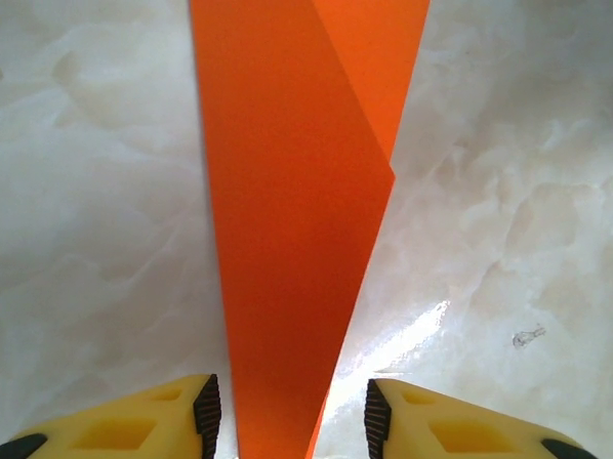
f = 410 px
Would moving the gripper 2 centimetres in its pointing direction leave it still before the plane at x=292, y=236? yes
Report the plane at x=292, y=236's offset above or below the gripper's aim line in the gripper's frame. up 2.2 centimetres
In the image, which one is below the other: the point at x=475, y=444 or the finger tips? the point at x=475, y=444
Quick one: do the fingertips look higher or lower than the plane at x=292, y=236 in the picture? lower
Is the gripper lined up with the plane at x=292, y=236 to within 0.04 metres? yes
